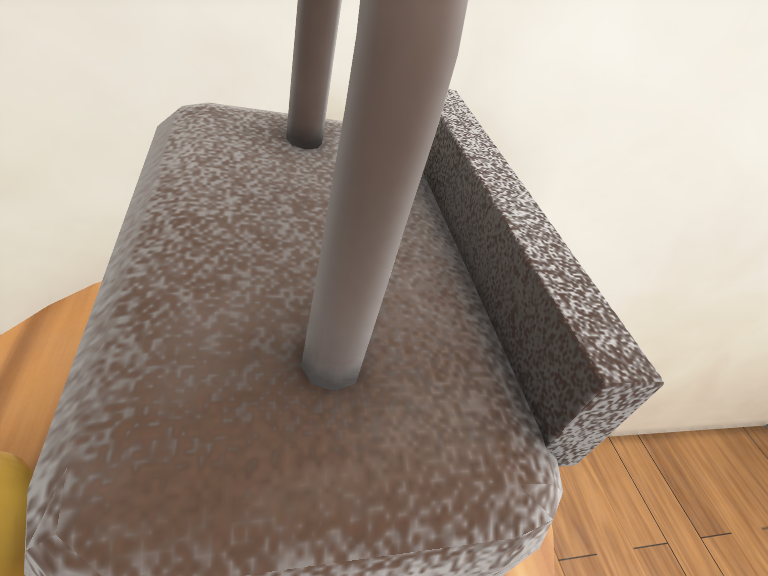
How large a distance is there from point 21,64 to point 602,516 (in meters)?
1.695

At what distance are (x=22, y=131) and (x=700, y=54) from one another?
92.9cm

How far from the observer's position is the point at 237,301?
210mm

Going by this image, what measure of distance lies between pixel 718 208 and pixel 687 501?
1.110 meters

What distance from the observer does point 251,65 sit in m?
0.569

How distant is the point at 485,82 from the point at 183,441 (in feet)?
2.048

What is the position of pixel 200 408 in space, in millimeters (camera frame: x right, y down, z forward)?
(-67, 44, 169)

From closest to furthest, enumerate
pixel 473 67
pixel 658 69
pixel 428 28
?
pixel 428 28
pixel 473 67
pixel 658 69

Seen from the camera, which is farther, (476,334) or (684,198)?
(684,198)

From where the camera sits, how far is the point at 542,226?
24.0 cm

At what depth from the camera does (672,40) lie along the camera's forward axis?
2.114 feet

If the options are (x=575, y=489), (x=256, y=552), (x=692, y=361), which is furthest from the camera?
(x=575, y=489)

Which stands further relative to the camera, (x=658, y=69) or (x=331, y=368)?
(x=658, y=69)

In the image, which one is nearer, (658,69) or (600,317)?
(600,317)

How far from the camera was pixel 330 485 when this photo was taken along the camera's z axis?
0.163 meters

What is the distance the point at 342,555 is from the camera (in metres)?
0.161

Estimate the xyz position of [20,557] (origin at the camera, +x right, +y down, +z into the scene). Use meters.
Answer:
(-0.226, 0.167, 0.285)

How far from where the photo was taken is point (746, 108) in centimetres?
74.8

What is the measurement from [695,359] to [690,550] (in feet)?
1.938

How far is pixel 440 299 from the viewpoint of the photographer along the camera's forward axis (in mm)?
242

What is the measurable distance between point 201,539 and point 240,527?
0.012 m

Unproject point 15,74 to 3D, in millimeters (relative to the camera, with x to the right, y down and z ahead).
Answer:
(-426, -247, 531)

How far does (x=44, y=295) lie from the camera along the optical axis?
0.758 m
